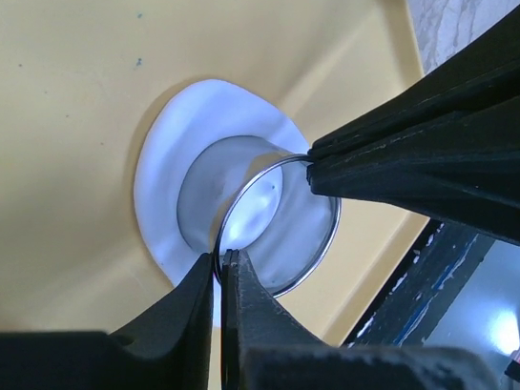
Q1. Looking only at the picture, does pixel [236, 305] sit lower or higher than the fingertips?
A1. Lower

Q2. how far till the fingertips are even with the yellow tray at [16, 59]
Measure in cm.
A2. 2.2

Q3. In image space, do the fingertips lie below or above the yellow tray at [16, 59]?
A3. Below

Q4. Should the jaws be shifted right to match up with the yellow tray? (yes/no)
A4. No

